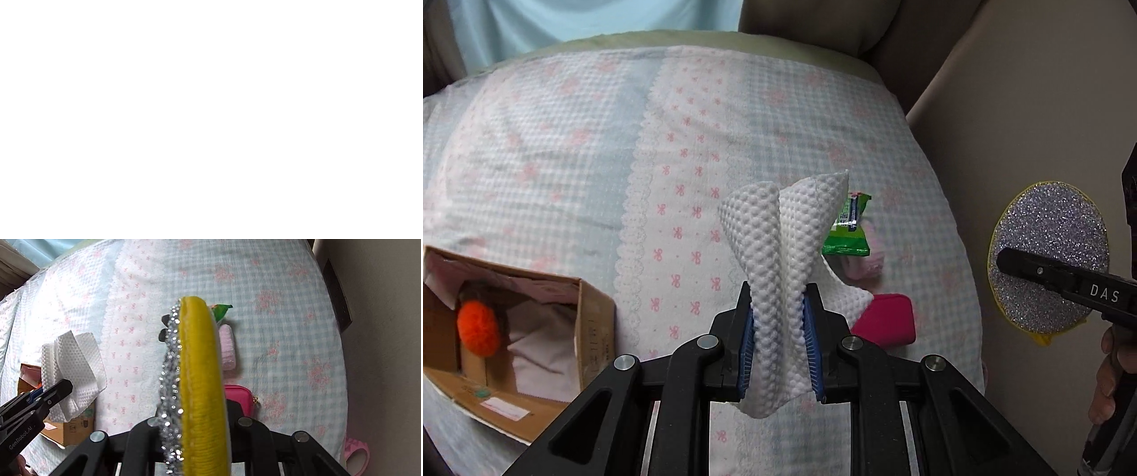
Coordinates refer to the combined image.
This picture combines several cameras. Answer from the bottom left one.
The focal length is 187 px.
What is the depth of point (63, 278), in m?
0.62
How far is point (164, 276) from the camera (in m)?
0.44
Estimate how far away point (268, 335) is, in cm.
32.3
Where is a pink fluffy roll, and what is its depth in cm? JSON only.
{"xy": [226, 348], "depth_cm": 30.1}
